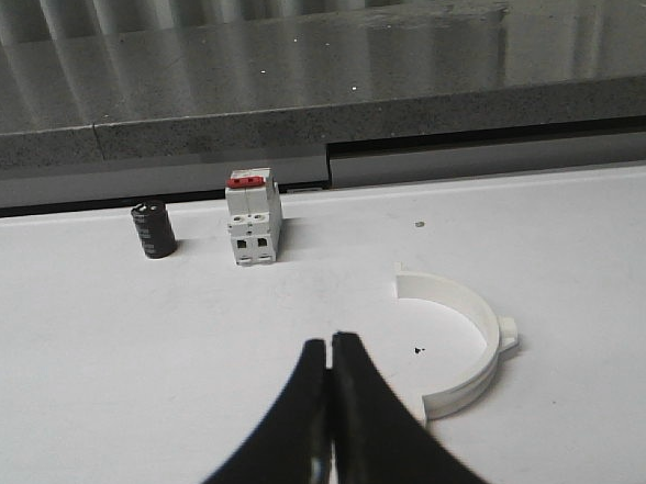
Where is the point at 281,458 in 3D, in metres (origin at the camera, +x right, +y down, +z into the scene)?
(-0.005, 0.028, 0.071)

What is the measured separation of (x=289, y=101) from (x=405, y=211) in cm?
16.4

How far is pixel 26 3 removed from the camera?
3.449 ft

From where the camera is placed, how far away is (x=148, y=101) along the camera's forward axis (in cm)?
60.3

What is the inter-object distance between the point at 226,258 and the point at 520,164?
324 millimetres

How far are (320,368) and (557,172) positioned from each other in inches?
21.01

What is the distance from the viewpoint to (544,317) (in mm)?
379

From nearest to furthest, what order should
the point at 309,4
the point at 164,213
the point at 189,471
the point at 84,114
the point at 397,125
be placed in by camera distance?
the point at 189,471 < the point at 164,213 < the point at 397,125 < the point at 84,114 < the point at 309,4

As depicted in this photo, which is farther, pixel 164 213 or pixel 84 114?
pixel 84 114

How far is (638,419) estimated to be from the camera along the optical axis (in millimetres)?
300

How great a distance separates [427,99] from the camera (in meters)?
0.52

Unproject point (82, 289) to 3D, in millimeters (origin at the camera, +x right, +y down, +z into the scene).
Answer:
(-206, 40, 469)

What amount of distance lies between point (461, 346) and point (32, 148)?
18.40 inches

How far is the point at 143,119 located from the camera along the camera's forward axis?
1.798ft

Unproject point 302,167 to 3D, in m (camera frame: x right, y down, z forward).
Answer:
(-0.022, -0.082, 0.589)

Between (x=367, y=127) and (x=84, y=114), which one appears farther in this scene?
(x=84, y=114)

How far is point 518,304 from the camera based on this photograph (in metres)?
0.39

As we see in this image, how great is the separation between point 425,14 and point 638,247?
23.81 inches

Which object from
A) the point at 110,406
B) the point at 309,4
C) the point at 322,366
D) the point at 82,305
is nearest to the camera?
the point at 322,366

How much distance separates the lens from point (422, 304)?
1.334 ft

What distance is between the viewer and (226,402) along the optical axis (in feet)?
1.13

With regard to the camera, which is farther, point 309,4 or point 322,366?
point 309,4

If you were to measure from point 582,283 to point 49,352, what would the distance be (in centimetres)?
39.7
